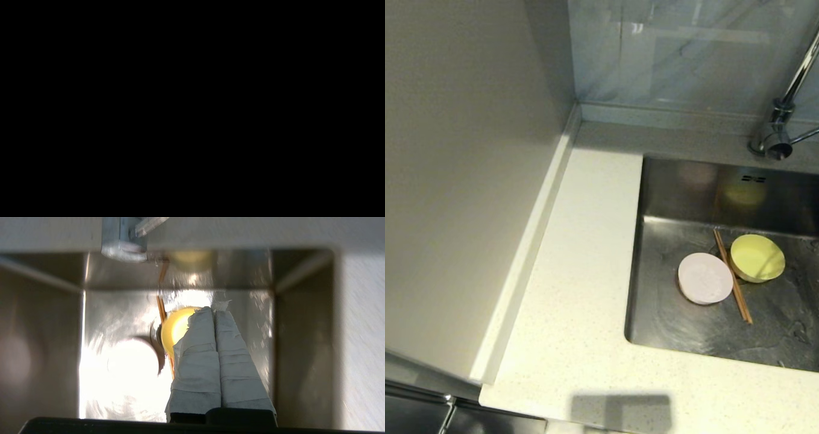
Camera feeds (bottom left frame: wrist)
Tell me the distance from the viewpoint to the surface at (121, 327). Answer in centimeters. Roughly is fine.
49
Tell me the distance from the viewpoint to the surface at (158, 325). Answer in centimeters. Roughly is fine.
48
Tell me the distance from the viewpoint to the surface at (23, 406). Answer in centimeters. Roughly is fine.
36
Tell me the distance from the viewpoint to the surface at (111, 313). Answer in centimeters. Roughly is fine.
49
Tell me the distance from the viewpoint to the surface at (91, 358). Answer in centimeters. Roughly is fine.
50
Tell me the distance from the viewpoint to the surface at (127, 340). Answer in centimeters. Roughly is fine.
48
